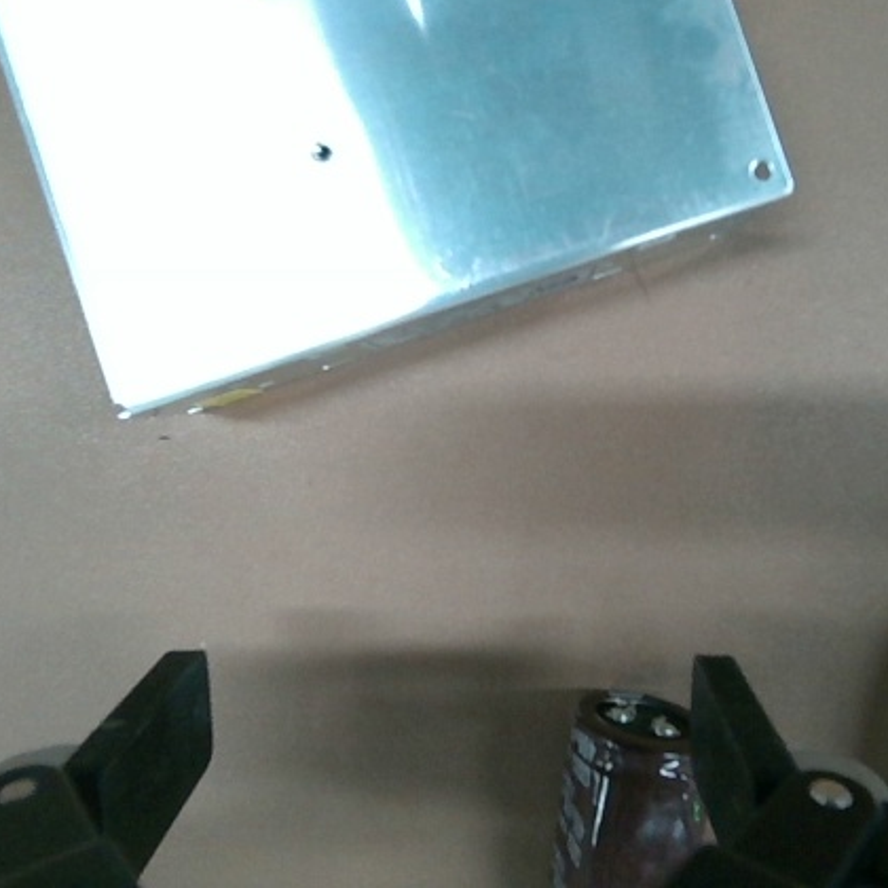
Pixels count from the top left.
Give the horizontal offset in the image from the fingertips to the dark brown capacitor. 3.7 cm to the right
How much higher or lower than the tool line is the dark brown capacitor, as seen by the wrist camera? 2.2 cm down
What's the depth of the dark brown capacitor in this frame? 16.3 cm
